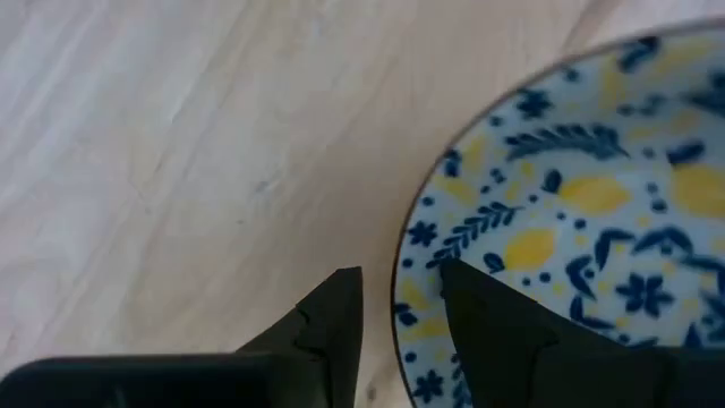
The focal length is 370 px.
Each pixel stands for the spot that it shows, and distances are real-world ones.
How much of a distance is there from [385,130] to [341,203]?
0.029 meters

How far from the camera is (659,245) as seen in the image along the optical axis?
0.107 metres

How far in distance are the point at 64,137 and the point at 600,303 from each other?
0.169 meters

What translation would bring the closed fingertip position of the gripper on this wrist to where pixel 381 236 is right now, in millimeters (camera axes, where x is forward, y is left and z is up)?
(16, 5, 9)

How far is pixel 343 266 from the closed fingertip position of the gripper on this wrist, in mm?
23

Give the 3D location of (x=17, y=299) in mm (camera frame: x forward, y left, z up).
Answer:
(108, 104, -27)

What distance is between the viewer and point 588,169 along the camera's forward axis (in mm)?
104

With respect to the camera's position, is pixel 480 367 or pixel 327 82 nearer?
pixel 480 367

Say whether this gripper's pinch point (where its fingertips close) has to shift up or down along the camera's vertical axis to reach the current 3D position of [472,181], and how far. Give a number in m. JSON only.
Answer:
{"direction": "up", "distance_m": 0.026}

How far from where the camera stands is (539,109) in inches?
3.59

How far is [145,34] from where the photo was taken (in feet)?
0.359

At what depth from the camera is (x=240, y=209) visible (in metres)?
0.117

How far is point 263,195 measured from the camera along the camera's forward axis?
4.66 inches

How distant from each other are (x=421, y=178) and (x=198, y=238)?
0.076 metres

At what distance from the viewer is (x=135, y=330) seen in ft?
0.375

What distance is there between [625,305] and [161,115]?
153 millimetres

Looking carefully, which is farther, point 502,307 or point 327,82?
point 327,82

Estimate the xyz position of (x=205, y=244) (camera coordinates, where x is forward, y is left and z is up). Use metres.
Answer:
(0.116, 0.051, -0.012)

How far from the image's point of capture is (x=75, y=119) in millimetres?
108

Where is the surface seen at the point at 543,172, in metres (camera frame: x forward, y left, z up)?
(0.103, -0.050, 0.010)

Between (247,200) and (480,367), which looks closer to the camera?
(480,367)

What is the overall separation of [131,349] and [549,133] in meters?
0.140

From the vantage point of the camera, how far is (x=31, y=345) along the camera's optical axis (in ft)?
0.360

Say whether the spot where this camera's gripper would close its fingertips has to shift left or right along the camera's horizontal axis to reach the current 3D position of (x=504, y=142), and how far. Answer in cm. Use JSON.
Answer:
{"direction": "right", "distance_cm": 2.6}

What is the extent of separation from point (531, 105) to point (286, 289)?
0.091m
